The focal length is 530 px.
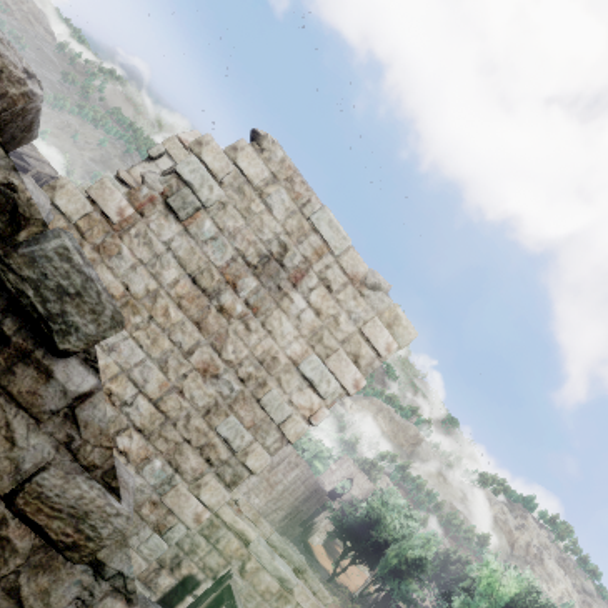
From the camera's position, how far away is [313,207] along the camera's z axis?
928 cm

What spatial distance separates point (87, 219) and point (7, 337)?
17.6 ft

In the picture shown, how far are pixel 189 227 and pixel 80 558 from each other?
5941mm

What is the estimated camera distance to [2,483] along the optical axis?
3567 millimetres

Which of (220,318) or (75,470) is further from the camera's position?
(220,318)

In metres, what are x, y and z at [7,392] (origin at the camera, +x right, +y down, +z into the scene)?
(-1.83, 0.59, 3.58)

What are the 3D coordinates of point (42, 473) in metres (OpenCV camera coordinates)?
(-1.69, 1.14, 3.61)

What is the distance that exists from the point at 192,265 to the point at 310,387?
2.67 m

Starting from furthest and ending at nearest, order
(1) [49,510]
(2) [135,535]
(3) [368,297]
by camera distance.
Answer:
(3) [368,297], (2) [135,535], (1) [49,510]

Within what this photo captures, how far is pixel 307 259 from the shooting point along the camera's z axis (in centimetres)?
917

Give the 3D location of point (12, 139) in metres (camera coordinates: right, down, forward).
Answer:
(-1.89, -1.04, 4.08)

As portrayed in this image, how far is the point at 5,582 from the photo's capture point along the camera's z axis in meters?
3.57

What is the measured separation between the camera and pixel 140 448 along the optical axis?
837cm

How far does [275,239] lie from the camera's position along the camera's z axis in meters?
9.10

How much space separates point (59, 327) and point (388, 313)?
6.50m

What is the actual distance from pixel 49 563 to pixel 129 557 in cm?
49

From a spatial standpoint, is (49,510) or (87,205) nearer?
(49,510)

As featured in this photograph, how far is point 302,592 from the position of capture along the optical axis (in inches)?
378

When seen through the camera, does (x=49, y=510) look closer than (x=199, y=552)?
Yes

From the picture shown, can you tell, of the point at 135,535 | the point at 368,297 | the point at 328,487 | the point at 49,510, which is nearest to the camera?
the point at 49,510

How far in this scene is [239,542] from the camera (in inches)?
375

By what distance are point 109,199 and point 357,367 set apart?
4.54 metres

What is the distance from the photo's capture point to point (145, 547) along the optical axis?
26.9ft
